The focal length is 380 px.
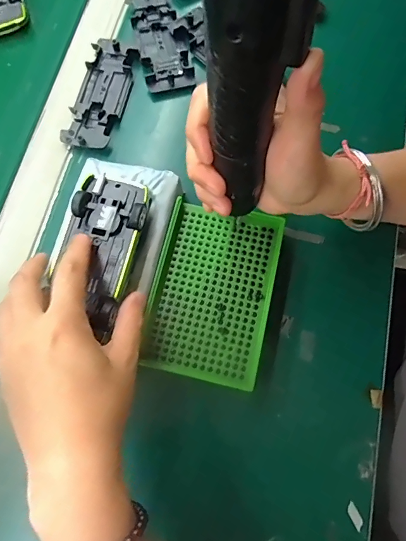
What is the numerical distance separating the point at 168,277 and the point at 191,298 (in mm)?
26

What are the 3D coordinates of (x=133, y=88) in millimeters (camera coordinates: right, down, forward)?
(-70, -181, 382)

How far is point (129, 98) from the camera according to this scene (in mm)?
381

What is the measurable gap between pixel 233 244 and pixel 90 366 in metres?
0.156

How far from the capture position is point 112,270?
10.80 inches

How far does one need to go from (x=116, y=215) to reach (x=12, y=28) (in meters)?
0.272

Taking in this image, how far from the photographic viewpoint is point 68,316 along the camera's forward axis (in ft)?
0.720

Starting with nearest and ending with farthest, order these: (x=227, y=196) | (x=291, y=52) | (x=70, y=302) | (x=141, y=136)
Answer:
1. (x=291, y=52)
2. (x=70, y=302)
3. (x=227, y=196)
4. (x=141, y=136)

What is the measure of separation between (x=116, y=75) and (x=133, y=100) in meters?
0.028

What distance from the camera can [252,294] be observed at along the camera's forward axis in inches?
11.99

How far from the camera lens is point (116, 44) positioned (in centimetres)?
38.2

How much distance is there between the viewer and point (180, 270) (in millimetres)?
311

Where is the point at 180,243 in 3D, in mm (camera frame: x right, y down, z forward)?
(-19, -23, 318)

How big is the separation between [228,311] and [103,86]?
25.3cm

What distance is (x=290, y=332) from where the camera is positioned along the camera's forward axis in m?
0.309

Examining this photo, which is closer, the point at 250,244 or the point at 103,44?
the point at 250,244

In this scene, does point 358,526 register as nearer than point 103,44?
Yes

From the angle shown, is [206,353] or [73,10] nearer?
[206,353]

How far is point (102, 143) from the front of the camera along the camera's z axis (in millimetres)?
350

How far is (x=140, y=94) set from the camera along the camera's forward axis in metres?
0.377

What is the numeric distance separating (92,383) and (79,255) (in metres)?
0.083

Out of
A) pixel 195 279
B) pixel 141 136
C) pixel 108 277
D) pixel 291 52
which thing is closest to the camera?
pixel 291 52

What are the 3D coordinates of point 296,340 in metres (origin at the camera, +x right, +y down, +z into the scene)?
(0.074, 0.056, 0.307)
